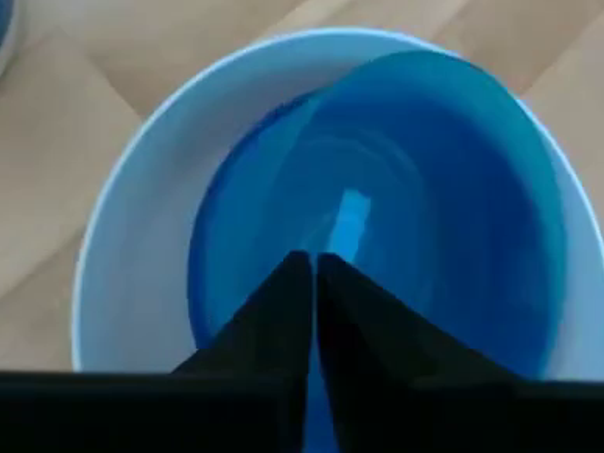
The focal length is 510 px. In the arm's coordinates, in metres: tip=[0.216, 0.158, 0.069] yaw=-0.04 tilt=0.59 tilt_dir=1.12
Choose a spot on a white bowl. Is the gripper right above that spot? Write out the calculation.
White bowl: pixel (131, 335)
Going straight down, the gripper lands at: (235, 277)
Offset right in the image ~ -0.036 m
Offset up in the image ~ -0.016 m
Image right, in the arm's axes = (cos(yaw), sin(yaw)) = (cos(-0.04), sin(-0.04)) = (0.999, -0.040)
Image up, in the arm's axes = (-sin(yaw), cos(yaw)) = (0.040, 0.999)
Move = offset right * image right + offset up * image up = -0.036 * (0.999, -0.040) + (-0.016) * (0.040, 0.999) = (-0.037, -0.015) m
Goal = tip + move = (0.216, 0.158) + (-0.037, -0.015) = (0.179, 0.143) m
Distance to move = sqrt((-0.037)**2 + (-0.015)**2) = 0.040 m
Lined up (within 0.02 m)? 0.040 >= 0.02, so no
